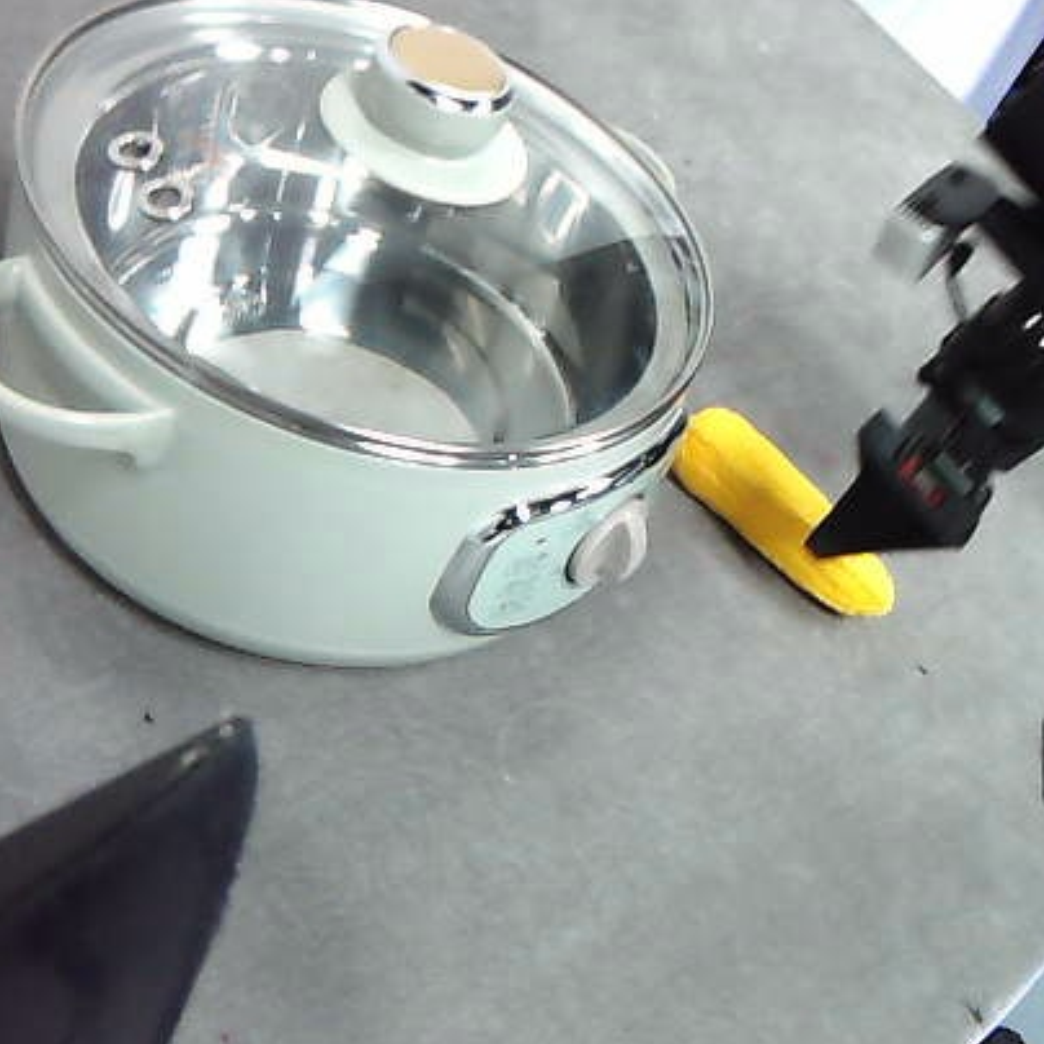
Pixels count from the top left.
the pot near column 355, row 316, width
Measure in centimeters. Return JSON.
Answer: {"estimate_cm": 21.8}
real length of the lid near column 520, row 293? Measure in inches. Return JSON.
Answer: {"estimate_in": 9.3}
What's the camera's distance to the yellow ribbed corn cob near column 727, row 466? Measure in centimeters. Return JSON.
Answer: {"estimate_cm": 56.6}
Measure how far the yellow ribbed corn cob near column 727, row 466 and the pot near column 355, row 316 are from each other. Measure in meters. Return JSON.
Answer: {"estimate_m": 0.186}
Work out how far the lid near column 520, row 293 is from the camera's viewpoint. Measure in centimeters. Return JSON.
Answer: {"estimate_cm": 51.6}
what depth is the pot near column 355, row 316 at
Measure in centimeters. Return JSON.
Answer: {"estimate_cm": 52.7}
